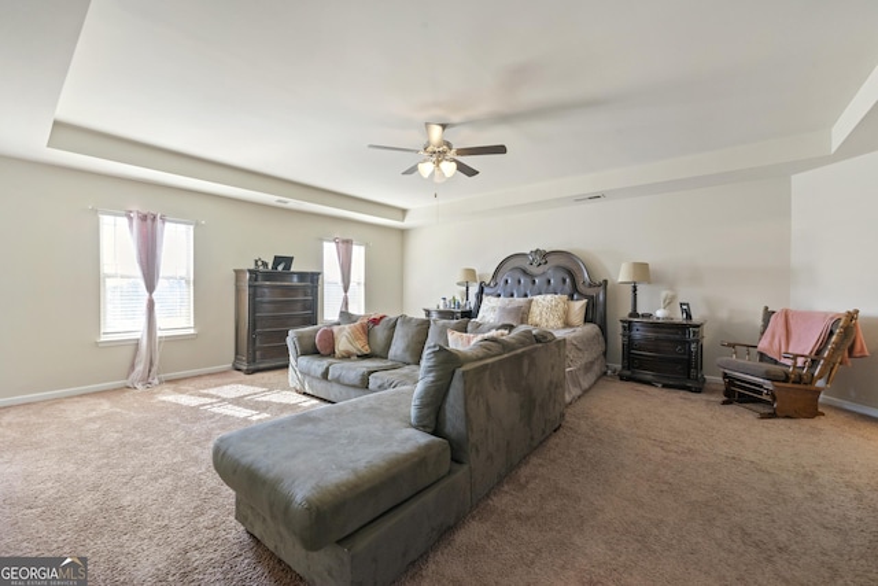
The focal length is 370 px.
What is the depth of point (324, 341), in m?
4.219
